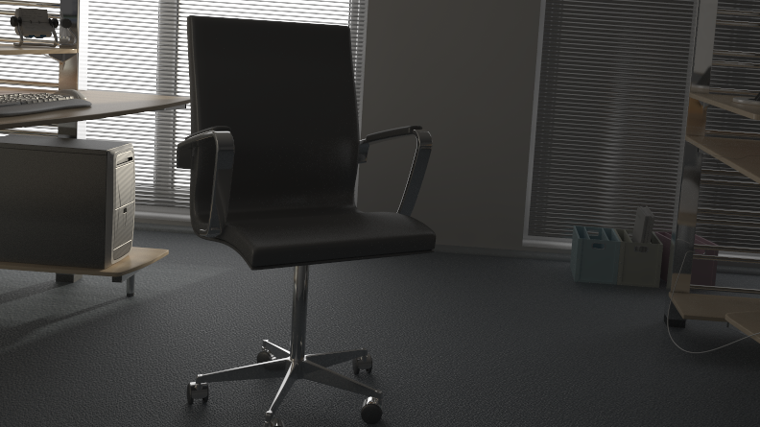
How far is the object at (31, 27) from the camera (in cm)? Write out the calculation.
Opposite edges: (10, 23), (59, 23)
Actual size ≈ 17.5 cm
Apparent size = 59 - 10 = 49 px
Focal length ≈ 850 px
Depth = focal length * actual size / apparent size = 850 * 17.5 / 49 = 303.6 cm
